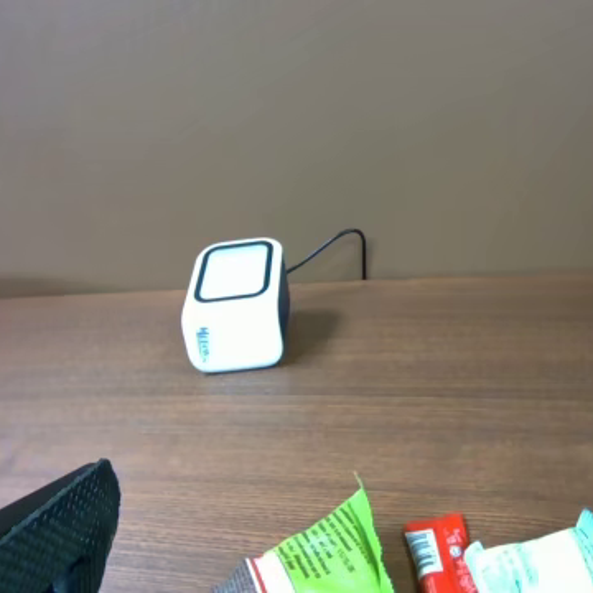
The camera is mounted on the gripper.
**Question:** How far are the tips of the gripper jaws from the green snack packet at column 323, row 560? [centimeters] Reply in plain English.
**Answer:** The Euclidean distance from the gripper fingertips to the green snack packet at column 323, row 560 is 19.9 centimeters.

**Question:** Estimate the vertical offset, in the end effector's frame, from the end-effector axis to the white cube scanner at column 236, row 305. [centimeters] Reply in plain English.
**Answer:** The TCP, moving up or down in the end effector's frame to center on the white cube scanner at column 236, row 305, needs to go 13.8 centimeters down.

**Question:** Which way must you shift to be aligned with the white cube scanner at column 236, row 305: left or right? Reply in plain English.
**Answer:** The white cube scanner at column 236, row 305 is positioned to the gripper's left.

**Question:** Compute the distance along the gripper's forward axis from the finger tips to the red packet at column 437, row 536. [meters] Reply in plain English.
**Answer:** Ignoring sideways offset, the red packet at column 437, row 536 is ahead of the fingertips along the gripper's axis by 0.146 meters.

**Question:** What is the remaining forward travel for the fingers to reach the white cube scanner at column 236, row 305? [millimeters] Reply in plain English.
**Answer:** The remaining forward travel before the fingers are even with the white cube scanner at column 236, row 305 is 363 millimeters.

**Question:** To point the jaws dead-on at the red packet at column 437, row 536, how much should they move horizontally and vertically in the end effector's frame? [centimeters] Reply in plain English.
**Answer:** Aligning the claw with the red packet at column 437, row 536 in the end effector's frame takes 3.4 centimeters to the right and 17.8 centimeters down.

